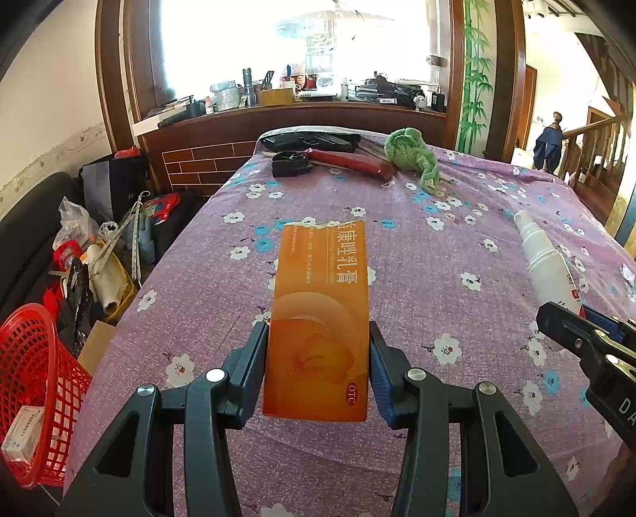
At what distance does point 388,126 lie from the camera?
623 mm

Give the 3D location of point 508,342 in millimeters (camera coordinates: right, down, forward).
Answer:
(153, 62, 143)

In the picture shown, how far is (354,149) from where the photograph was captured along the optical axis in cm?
45.8

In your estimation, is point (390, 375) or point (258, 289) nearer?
point (390, 375)

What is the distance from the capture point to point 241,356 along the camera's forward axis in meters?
0.09

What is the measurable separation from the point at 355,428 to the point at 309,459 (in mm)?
32

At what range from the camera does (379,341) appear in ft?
0.32

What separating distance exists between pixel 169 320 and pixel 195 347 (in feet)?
0.12

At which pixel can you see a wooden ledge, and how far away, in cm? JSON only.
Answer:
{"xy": [302, 107], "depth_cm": 61.7}

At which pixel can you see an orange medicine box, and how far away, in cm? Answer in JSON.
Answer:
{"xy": [320, 314], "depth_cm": 10.8}

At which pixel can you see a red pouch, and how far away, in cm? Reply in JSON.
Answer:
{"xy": [354, 162], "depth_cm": 35.9}

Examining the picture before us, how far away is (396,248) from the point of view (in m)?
0.23

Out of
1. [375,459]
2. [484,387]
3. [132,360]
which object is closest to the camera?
[484,387]

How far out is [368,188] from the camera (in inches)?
13.05

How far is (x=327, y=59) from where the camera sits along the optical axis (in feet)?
2.08

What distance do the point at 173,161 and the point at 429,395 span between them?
1099 millimetres

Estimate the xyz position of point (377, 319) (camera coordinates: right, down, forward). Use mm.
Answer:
(44, 40, 171)

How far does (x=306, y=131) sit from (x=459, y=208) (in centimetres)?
33.9

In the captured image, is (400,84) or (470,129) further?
(470,129)

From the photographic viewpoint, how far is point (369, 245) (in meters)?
0.24

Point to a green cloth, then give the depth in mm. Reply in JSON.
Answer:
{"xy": [413, 156], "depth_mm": 357}

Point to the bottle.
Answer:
(547,266)

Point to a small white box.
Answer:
(22, 432)
